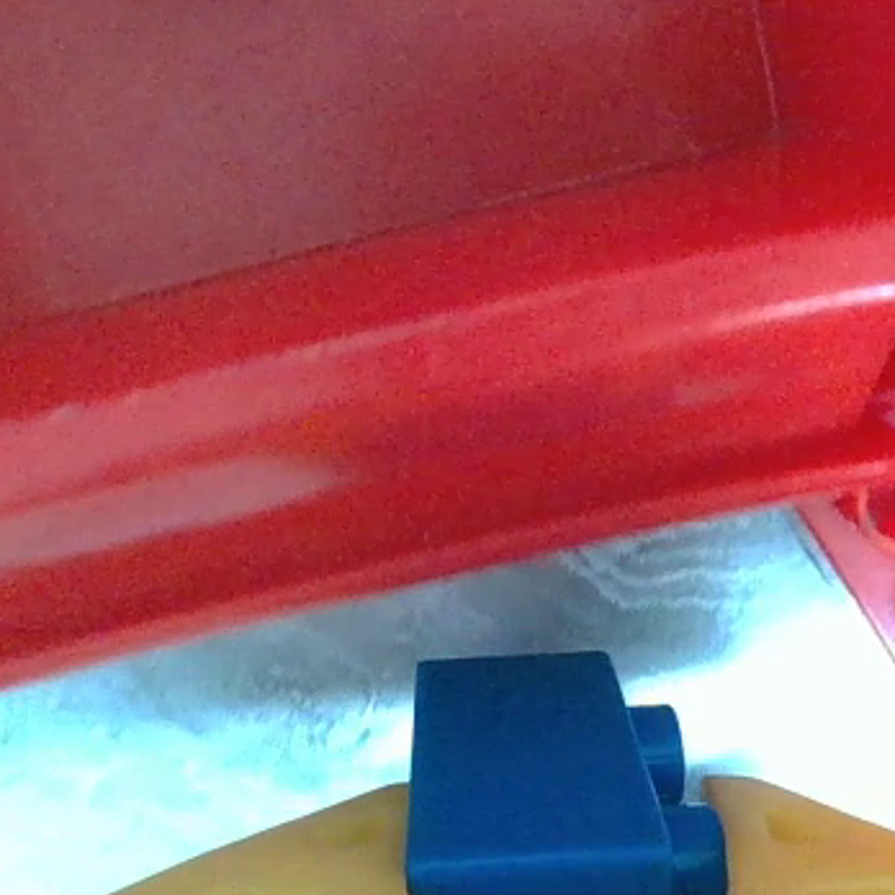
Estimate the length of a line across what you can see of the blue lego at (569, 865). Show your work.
Physical size ≈ 2.3 cm
Opposite edges: (407, 865), (723, 865)
Size in the image = 723 - 407 = 316 px
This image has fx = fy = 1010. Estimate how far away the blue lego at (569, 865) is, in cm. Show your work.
Distance = focal length · physical size / size in the image = 1010 · 2.3 / 316 = 7.4 cm
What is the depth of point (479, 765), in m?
0.080
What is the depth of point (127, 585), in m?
0.068
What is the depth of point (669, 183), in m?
0.085
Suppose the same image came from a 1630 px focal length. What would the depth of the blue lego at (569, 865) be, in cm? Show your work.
Distance = focal length · physical size / size in the image = 1630 · 2.3 / 316 = 11.9 cm
